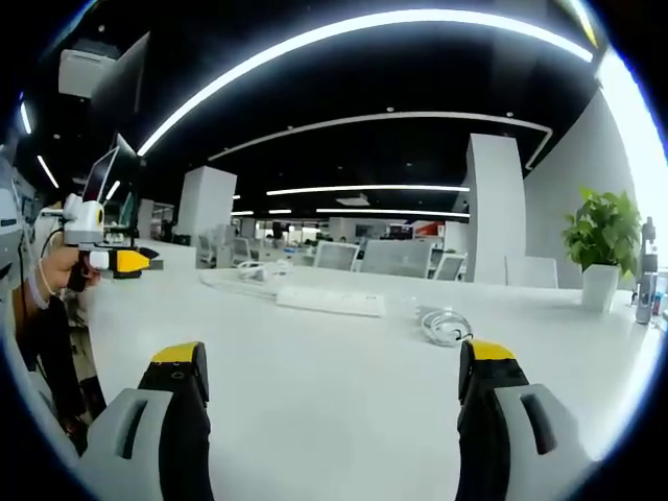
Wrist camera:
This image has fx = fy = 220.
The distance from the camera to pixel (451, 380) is seventeen centimetres.
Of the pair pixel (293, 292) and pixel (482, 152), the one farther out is pixel (482, 152).
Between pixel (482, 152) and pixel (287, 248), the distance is three hundred twenty-eight centimetres.
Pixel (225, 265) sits three hundred seventy-eight centimetres from the camera.
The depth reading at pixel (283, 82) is two hundred seventeen centimetres.
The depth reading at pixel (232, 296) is forty-five centimetres.
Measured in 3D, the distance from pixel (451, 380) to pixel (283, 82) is three hundred ten centimetres.
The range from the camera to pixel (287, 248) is three hundred thirty centimetres.
